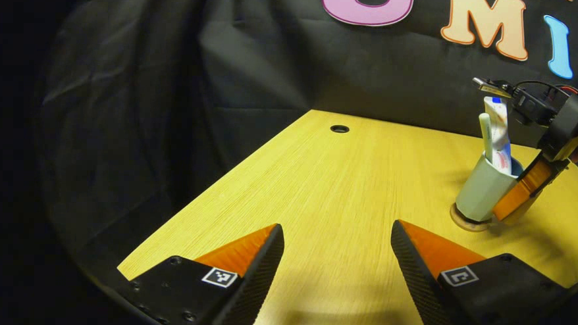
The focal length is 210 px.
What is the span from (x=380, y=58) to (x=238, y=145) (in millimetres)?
610

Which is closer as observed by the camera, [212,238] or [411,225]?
[411,225]

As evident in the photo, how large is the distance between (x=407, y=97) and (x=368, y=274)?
0.569 metres

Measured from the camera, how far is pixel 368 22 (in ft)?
1.417

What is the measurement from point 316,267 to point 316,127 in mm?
442

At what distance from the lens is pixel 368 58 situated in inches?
19.89

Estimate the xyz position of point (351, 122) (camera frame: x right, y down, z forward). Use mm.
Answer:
(189, -139, 607)

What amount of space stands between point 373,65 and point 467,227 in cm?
53.2

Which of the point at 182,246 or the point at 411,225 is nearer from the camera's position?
the point at 411,225

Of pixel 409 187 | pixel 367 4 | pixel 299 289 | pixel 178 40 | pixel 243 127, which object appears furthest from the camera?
pixel 243 127

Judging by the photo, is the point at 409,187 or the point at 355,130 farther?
the point at 355,130

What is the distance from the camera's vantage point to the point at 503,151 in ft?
0.562

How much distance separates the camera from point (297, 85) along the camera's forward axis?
0.634 m

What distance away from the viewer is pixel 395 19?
396mm

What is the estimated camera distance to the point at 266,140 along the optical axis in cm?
77.1

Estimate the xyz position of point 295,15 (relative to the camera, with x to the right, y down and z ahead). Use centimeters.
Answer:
(-1.2, -48.9, 48.6)

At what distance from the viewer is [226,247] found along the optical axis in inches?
4.68

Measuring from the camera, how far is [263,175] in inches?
15.13

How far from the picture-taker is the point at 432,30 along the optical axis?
37.2cm

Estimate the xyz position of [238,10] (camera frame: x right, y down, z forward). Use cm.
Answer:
(-20.8, -54.3, 50.9)

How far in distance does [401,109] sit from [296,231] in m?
0.538

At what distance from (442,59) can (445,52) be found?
2.8 cm

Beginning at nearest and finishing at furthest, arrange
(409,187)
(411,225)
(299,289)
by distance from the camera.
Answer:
(411,225), (299,289), (409,187)
